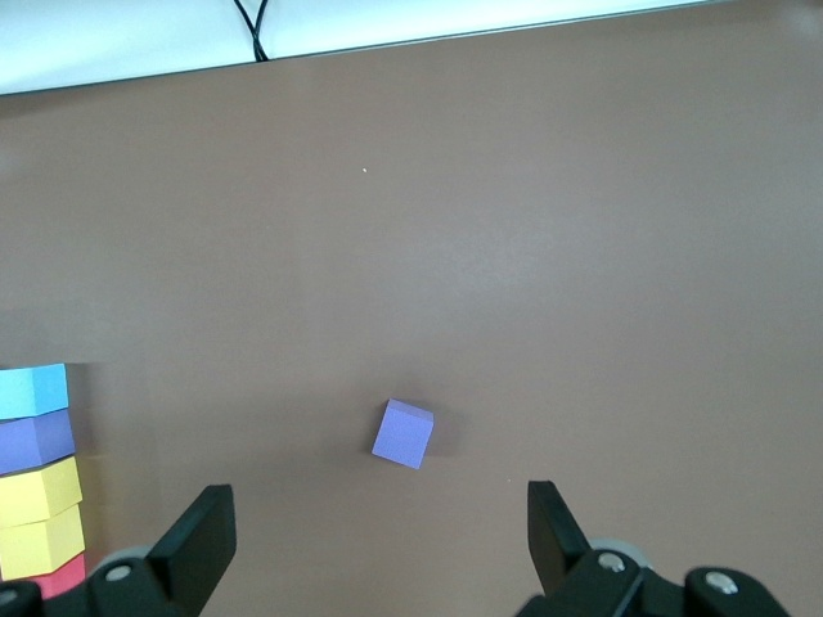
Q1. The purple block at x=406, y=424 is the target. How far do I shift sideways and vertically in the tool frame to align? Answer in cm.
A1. right: 0.6 cm, down: 12.7 cm

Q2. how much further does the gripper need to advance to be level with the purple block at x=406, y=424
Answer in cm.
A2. 42.1 cm

